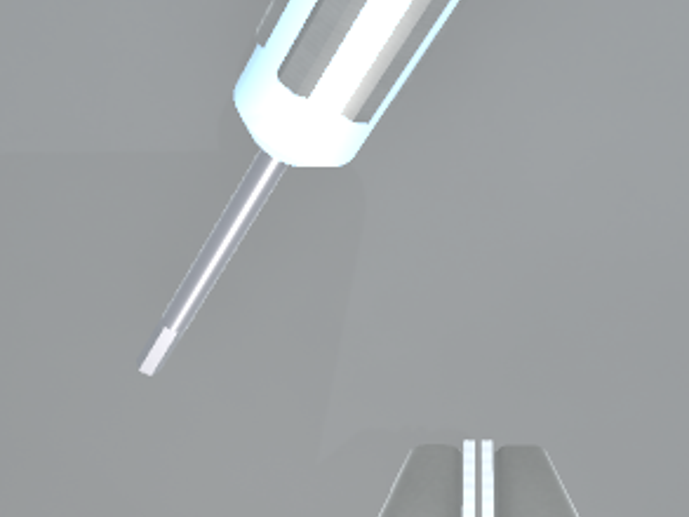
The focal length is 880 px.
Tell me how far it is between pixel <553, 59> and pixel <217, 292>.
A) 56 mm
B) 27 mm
A)
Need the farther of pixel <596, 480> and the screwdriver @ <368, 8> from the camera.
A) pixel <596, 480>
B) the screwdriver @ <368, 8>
A)
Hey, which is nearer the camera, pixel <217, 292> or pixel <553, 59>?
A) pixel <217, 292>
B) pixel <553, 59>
B)
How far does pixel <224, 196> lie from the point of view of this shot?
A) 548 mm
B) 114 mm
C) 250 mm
B)
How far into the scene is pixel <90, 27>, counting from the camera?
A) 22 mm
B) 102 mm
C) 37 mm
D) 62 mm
B)
